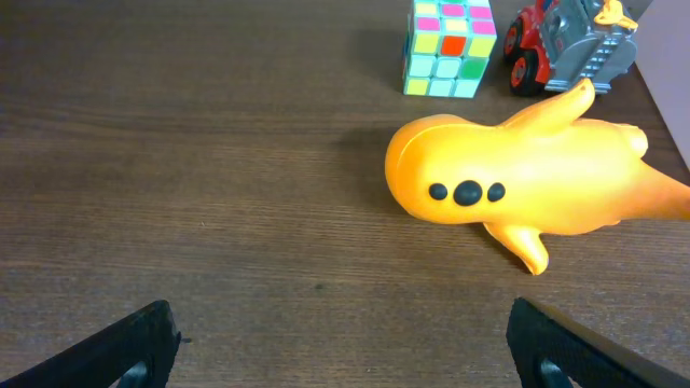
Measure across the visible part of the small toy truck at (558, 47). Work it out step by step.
True span ≈ 9.4 cm
Endpoints: (506, 47), (636, 47)
Apparent span = 636 - 506 = 130 px
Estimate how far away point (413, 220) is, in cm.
22.1
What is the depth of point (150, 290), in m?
0.194
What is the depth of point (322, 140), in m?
0.255
